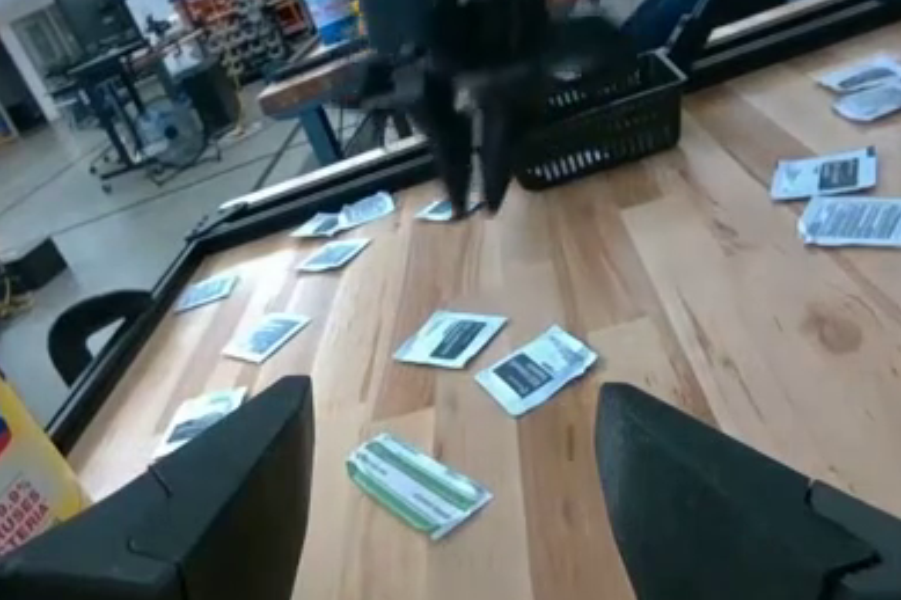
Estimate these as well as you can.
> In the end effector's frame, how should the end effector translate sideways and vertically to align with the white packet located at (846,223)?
Right: 250 millimeters, down: 57 millimeters.
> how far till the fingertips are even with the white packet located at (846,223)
329 millimeters.
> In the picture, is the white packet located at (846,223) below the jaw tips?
No.
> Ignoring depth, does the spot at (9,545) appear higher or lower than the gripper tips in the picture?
Lower.
